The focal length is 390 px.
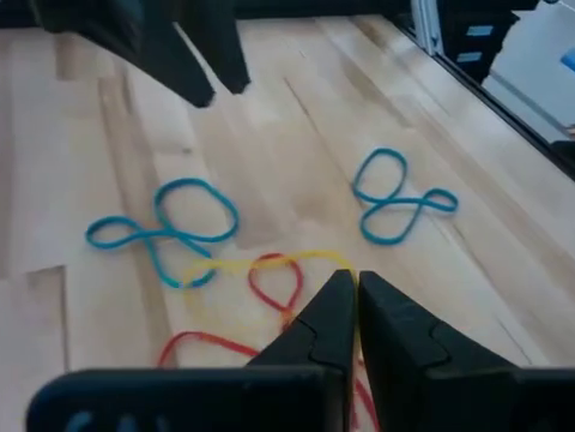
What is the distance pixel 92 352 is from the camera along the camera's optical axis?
182 millimetres

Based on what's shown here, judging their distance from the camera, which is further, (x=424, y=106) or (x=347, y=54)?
(x=347, y=54)

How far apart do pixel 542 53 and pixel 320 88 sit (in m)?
2.719

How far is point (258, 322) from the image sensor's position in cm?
19.7

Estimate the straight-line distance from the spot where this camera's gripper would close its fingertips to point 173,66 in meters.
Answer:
0.108

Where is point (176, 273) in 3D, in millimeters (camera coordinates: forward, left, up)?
(212, 58, -30)

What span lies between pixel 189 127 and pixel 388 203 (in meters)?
0.155

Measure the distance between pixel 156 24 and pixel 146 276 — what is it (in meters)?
0.122

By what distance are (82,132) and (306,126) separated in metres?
0.160

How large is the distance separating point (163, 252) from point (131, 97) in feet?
0.506

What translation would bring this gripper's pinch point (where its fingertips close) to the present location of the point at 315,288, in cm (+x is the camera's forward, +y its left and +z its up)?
(10.4, 0.4, -2.0)

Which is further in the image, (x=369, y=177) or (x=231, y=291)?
(x=369, y=177)

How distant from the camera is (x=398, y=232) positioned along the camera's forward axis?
24.3 centimetres

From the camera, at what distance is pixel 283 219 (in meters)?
0.243

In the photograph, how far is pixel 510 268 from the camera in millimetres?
231

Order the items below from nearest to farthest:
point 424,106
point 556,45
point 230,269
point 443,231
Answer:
point 230,269, point 443,231, point 424,106, point 556,45

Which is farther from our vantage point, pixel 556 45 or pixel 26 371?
pixel 556 45

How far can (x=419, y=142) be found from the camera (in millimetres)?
309

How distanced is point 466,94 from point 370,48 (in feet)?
0.371

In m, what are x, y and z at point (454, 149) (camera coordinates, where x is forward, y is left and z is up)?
(0.307, -0.137, 0.055)

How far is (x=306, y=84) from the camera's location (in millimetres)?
350

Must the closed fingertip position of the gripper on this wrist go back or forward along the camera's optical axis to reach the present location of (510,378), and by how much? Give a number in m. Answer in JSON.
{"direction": "back", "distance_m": 0.074}

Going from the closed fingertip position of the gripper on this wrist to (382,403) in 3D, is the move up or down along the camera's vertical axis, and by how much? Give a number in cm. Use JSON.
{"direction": "down", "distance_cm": 1.9}

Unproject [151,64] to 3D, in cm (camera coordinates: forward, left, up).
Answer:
(15.6, 5.3, 5.9)

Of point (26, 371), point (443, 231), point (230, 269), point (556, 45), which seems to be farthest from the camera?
point (556, 45)

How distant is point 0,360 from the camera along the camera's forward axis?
177 millimetres

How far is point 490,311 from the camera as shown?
209mm
